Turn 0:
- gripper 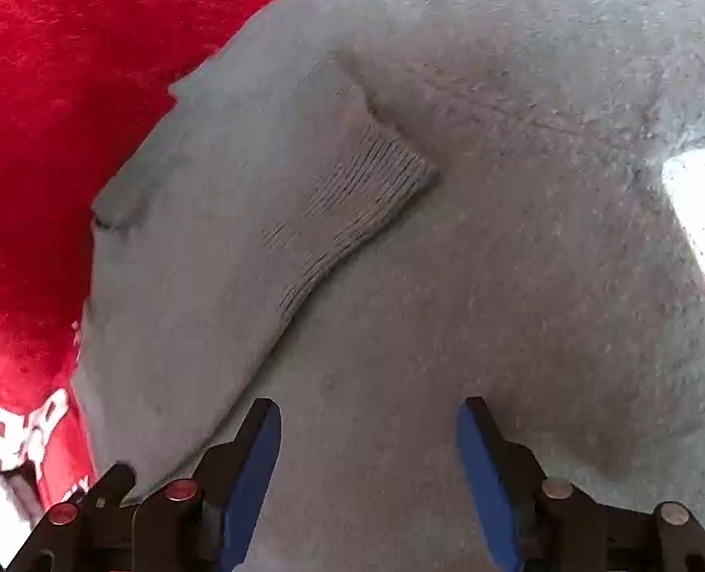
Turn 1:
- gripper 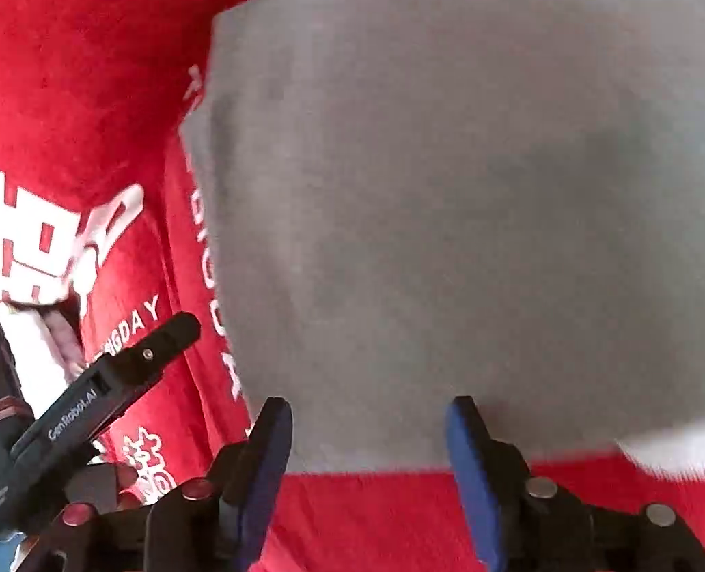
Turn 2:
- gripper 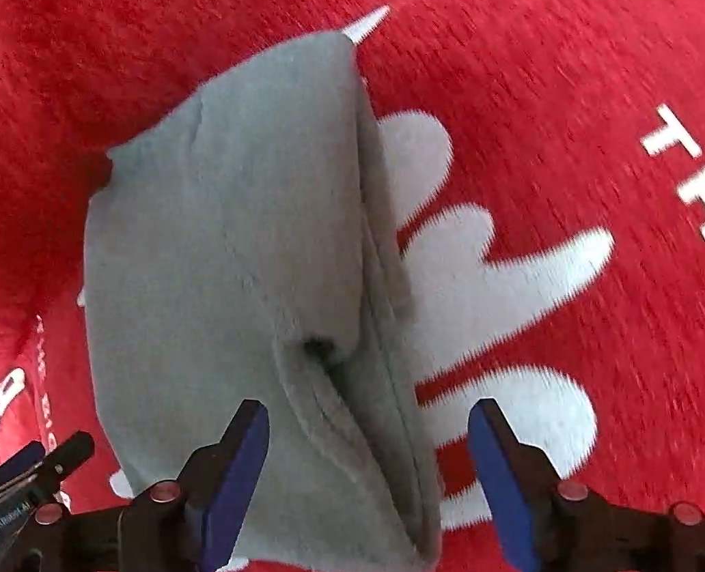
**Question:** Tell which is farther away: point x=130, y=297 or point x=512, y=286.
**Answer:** Point x=130, y=297

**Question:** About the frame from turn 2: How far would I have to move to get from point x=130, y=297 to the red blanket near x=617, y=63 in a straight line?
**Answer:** About 312 millimeters

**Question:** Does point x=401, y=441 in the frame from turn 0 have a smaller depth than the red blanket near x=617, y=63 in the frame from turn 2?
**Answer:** Yes

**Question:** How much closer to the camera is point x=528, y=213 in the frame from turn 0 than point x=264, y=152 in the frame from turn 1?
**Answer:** 59 millimeters

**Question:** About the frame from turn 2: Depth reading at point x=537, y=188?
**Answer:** About 175 millimeters

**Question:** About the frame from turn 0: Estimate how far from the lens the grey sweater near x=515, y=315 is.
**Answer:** About 129 millimeters

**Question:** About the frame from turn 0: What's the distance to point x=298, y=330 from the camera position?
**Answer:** About 179 millimeters

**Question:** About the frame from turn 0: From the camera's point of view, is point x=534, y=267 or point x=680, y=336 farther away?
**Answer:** Point x=534, y=267

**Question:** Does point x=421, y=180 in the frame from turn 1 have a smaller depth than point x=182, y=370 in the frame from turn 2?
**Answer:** Yes

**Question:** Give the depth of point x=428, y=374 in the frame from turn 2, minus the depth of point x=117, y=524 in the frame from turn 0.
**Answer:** 112 millimeters

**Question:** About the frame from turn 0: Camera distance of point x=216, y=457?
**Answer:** About 90 millimeters

